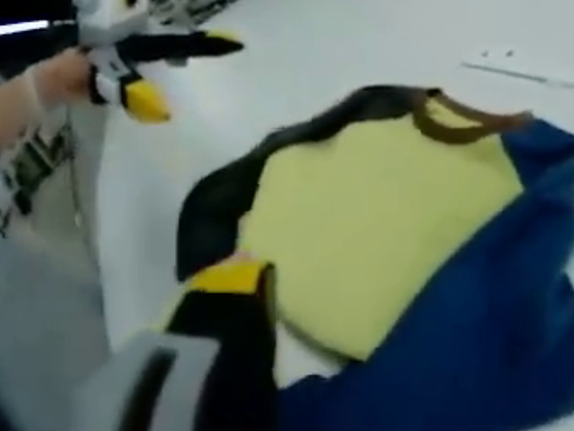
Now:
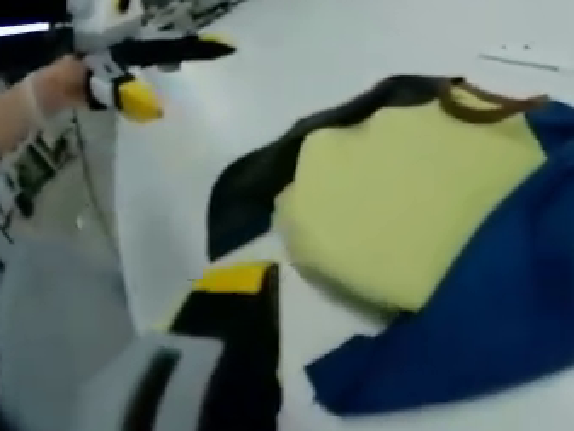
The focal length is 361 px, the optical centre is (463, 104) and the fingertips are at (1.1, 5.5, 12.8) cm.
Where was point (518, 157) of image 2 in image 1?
[492, 185]
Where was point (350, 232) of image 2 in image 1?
[303, 267]
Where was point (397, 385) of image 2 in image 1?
[350, 430]
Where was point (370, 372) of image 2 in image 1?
[324, 414]
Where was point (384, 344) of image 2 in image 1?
[339, 386]
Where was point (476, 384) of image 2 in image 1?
out of view
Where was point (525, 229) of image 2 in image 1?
[493, 268]
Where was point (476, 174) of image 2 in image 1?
[445, 201]
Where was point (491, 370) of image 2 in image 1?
[445, 424]
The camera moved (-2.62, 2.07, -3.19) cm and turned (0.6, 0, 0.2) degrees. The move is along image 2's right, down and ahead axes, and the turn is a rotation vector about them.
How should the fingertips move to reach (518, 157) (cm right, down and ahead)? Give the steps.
In image 1: (492, 185)
Lens distortion: small
Corrected for the turn = (492, 185) rotated by (-0.6, 0, -0.2) degrees = (492, 189)
Disparity in y = 189 − 157 = 32 px
Pixels from centre = 189 − 104 = 85 px
Depth = (focal length × move down − pixels from centre × move ahead) ÷ disparity = (361 × 2.07 − 85 × (-3.19)) ÷ 32 = (747.27 − (-271.15)) ÷ 32 = 1018.42 ÷ 32 = 31.8 cm
Right of the camera = (x − centre x) × depth ÷ focal length = (518 − 463) × 31.8 ÷ 361 = 4.8 cm
Down from the camera = (y − centre y) × depth ÷ focal length = (157 − 104) × 31.8 ÷ 361 = 4.7 cm
From the fingertips = (right, down, depth) − fingertips = (4.8, 4.7, 31.8) − (1.1, 5.5, 12.8) = (3.7, -0.8, 19.0) cm
Between the fingers? no
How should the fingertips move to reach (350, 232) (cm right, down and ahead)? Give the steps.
In image 1: (303, 267)
Lens distortion: too large to triangulate
Depth ≈ 24.1 cm
Right of the camera ≈ -8.2 cm
Down from the camera ≈ 9.3 cm
From the fingertips = (right, down, depth) − fingertips = (-8.2, 9.3, 24.1) − (1.1, 5.5, 12.8) = (-9.3, 3.8, 11.3) cm
Between the fingers? no
